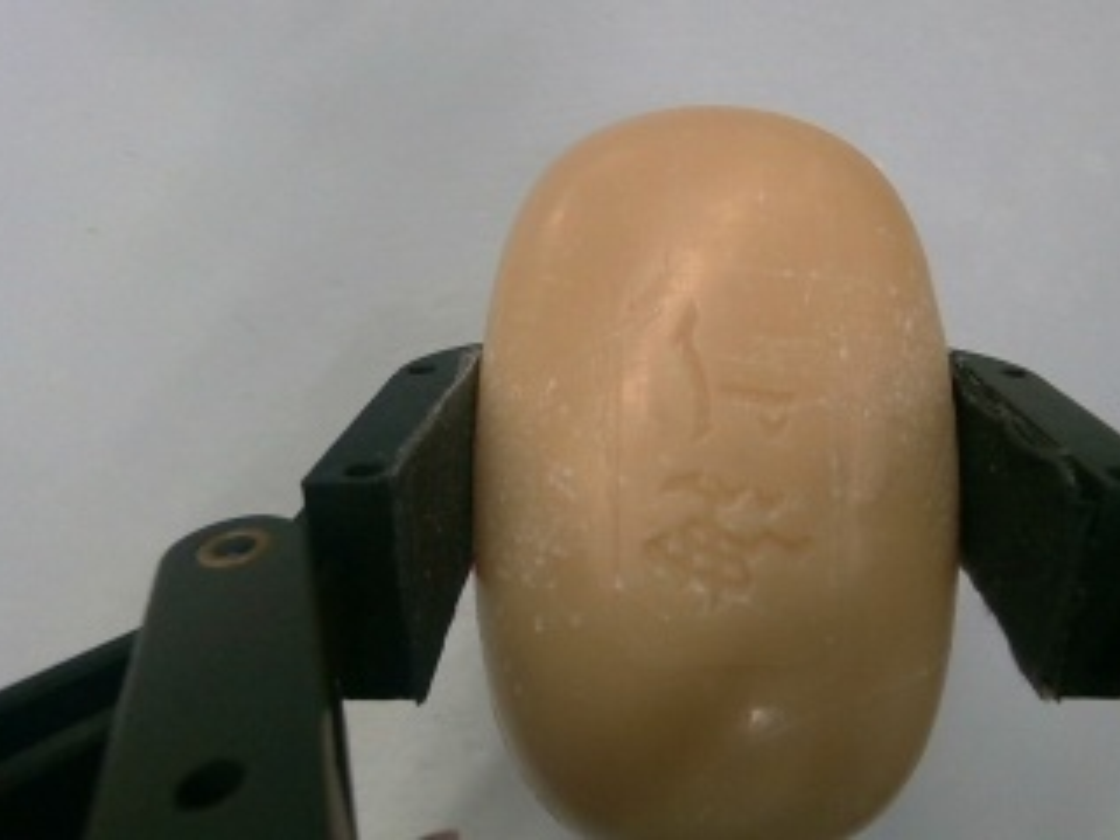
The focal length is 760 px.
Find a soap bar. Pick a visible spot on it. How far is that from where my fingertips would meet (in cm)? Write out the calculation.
Where the fingertips would meet: pixel (695, 387), depth ≈ 10.8 cm
Soap bar: pixel (715, 421), depth ≈ 7.6 cm
Forward = object depth − fingertip depth = 7.6 − 10.8 = -3.2 cm
Right of the fingertips ≈ 0.1 cm
Down from the fingertips ≈ 0.5 cm
Total distance = √(forward² + right² + down²) = √((-3.2)² + 0.1² + 0.5²) = 3.2 cm
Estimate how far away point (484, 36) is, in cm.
17.4
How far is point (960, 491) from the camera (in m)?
0.093
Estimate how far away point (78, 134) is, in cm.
16.8
